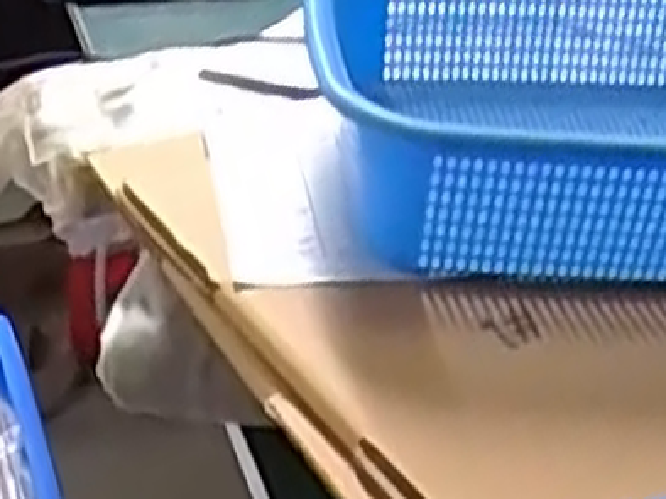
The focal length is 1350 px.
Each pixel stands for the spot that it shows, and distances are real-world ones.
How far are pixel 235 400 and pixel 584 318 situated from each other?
0.479 feet

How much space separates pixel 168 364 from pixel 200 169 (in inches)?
3.74

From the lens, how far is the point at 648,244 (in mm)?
499

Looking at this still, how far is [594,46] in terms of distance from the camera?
643 millimetres

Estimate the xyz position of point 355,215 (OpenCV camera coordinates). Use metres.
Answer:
(0.009, -0.013, 0.519)

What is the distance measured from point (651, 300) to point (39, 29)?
543 mm

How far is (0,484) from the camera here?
985 mm

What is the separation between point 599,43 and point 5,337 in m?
0.650

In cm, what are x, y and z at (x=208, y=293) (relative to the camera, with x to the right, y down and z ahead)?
(-4.7, 1.7, 51.2)

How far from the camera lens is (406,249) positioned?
520 mm

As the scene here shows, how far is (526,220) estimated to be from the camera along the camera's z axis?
0.493 m

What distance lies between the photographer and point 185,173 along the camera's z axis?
58.4cm

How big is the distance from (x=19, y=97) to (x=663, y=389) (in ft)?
1.283

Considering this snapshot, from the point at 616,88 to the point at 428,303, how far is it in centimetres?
20.0

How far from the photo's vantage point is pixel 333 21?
0.591 meters

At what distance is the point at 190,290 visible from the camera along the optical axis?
52.2 cm

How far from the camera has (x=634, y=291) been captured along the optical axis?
0.511 m

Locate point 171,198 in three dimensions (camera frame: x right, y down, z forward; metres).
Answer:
(-0.070, -0.022, 0.589)
